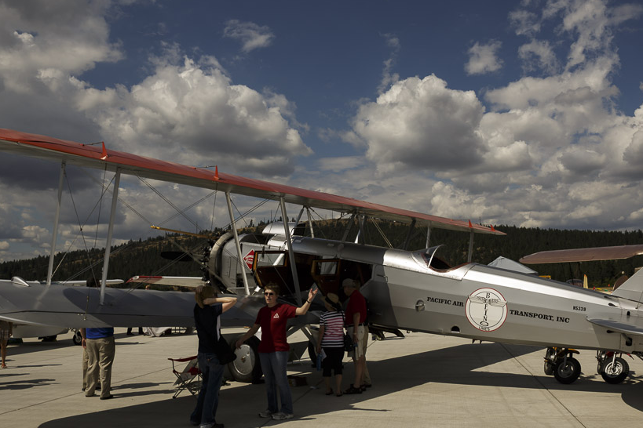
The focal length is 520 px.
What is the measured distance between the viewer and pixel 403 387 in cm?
911

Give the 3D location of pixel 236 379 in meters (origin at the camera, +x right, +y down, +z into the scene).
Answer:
(-1.56, 3.08, 9.74)

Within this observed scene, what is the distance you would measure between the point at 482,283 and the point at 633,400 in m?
2.78

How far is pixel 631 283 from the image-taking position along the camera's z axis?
793 centimetres

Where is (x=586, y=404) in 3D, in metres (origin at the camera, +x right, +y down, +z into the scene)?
(3.84, 2.78, 7.41)

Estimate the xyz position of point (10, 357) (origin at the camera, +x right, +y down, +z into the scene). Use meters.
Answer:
(-8.72, 4.07, 15.09)

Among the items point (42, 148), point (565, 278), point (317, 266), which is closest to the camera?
point (42, 148)

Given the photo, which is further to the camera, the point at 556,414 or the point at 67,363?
the point at 67,363

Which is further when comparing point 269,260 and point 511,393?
point 269,260

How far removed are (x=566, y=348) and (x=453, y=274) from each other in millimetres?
2365

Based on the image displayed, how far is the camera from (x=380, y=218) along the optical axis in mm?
12777

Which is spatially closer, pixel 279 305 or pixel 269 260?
pixel 279 305

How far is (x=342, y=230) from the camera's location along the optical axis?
12.5m

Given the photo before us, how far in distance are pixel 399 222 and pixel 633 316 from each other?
6453 mm

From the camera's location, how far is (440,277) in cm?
917

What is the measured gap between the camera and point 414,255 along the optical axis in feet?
31.8

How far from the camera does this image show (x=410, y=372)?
1077cm

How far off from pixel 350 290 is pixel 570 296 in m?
3.52

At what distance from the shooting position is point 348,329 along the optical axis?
10227 millimetres

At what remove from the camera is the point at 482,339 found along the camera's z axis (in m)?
8.73

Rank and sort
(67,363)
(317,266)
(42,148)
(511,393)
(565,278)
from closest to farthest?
1. (42,148)
2. (511,393)
3. (317,266)
4. (67,363)
5. (565,278)

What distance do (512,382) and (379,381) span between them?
7.94 ft

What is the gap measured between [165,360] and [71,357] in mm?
3304
